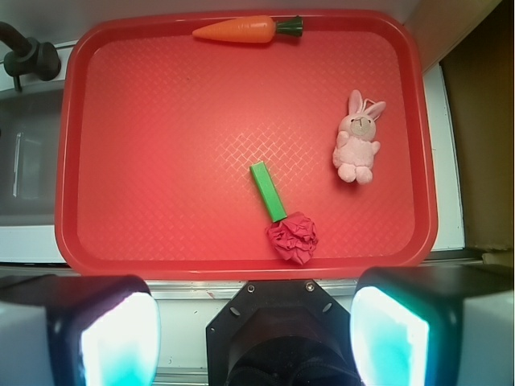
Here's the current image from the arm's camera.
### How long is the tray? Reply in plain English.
It's 43.0 centimeters long.

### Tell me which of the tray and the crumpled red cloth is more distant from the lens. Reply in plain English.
The tray sits farther back.

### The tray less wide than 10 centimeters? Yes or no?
no

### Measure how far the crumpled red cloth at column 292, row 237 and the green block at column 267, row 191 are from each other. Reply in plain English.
roughly 5.3 centimeters

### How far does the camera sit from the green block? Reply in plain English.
Around 27.5 centimeters.

